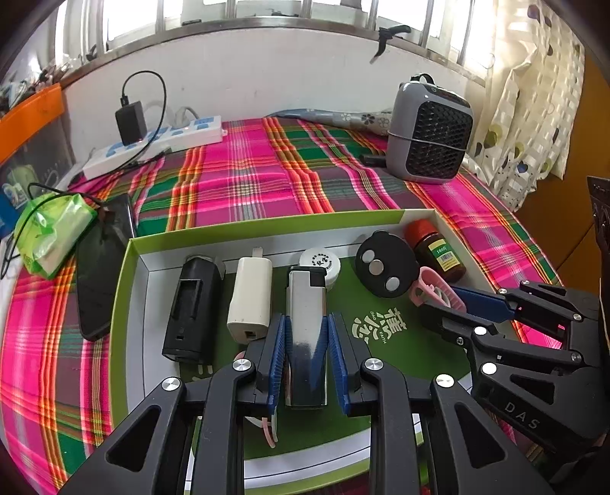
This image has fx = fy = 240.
* **the green-rimmed box tray at <267, 227> depth (from camera) (centimeters):** 15
* **the dark phone at <103, 266> distance from viewpoint (centimeters):** 15
* **the grey heater at <431, 129>–the spot at <223, 79> distance (centimeters):** 37
* **the spot at <143, 144> depth value (centimeters):** 27
* **the black case at <192, 308> distance from lens (centimeters):** 11
* **the black disc at <384, 264> depth from viewpoint (centimeters):** 15
* **distance from the black disc at <384, 264> to the dark phone at <103, 266> (centimeters):** 23
* **distant one of the power strip at <189, 136>, the grey heater at <431, 129>:** power strip
